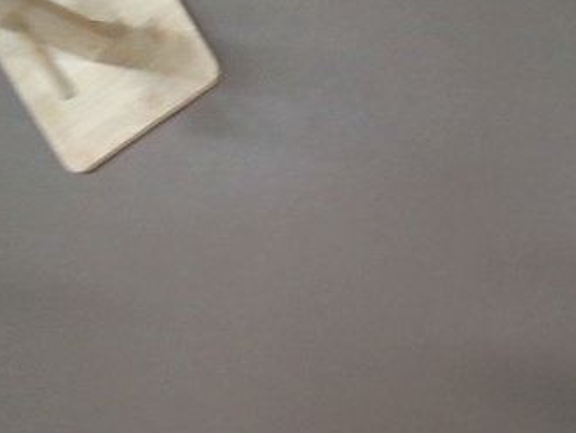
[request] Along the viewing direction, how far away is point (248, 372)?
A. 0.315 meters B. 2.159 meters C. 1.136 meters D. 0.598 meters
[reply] D
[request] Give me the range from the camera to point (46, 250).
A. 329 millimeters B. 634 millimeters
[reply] B
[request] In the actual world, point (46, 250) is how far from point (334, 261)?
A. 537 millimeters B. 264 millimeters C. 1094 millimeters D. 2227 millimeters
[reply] B
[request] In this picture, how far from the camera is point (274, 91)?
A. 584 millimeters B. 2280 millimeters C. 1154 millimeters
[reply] A
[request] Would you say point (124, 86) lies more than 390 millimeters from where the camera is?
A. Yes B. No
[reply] A
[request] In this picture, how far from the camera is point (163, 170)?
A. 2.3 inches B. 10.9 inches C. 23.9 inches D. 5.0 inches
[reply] C
